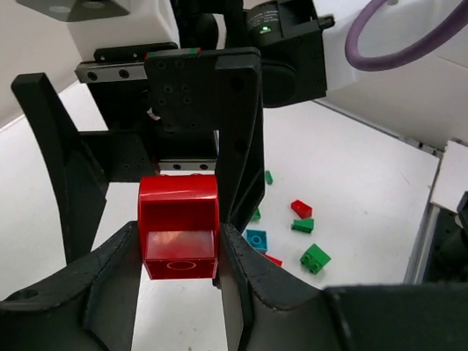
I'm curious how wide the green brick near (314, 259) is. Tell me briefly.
I'd say 3.1 centimeters.
